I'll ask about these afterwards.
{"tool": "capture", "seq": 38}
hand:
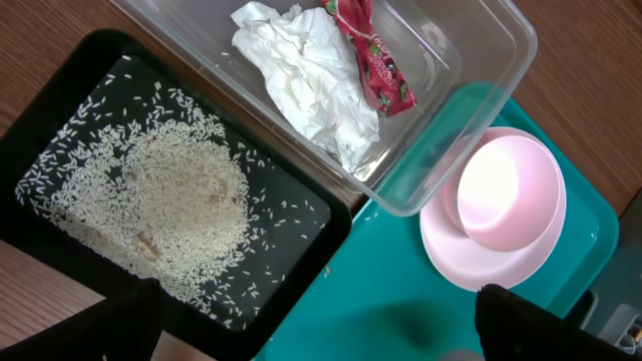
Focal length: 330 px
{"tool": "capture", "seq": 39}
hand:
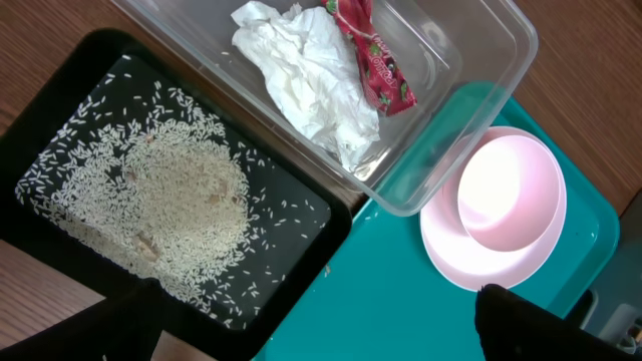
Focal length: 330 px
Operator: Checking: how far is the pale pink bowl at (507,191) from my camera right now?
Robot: 376 mm.
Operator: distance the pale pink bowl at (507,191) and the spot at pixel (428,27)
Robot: 204 mm.
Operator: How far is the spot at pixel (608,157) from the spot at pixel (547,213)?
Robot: 160 mm.
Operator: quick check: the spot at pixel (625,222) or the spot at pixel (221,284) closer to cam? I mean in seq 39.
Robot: The spot at pixel (221,284).
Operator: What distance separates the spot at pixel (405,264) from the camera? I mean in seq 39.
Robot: 368 mm.
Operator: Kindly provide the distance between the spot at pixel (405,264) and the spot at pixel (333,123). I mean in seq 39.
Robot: 182 mm.
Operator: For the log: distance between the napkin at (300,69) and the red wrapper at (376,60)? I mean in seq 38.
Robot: 67 mm.
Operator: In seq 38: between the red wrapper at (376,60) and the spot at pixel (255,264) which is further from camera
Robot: The spot at pixel (255,264).
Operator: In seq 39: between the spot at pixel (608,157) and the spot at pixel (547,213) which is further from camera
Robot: The spot at pixel (608,157).
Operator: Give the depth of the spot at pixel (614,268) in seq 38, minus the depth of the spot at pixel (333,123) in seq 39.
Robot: 101 mm.
